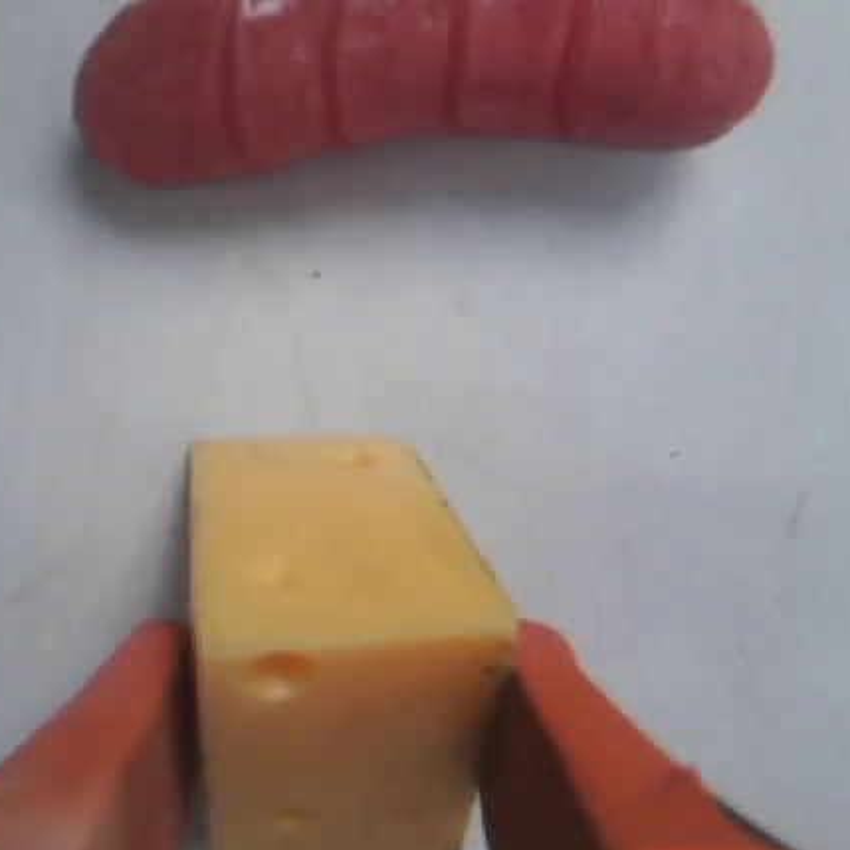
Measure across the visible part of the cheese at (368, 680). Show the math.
Physical size ≈ 3.2 cm
Edge pixels: (199, 691), (504, 673)
Apparent size = √((504 - 199)² + (691 - 673)²) = 306 px
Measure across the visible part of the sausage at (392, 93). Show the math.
Physical size ≈ 9.4 cm
Edge pixels: (76, 93), (763, 93)
Apparent size = 763 - 76 = 687 px
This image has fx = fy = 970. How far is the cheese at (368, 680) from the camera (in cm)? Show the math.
Depth = focal length × physical size / apparent size = 970 × 3.2 / 306 = 10.1 cm
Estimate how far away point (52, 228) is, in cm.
14.0
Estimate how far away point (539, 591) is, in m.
0.156
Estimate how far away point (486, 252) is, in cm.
15.4
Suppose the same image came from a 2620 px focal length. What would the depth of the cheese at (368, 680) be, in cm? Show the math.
Depth = focal length × physical size / apparent size = 2620 × 3.2 / 306 = 27.4 cm
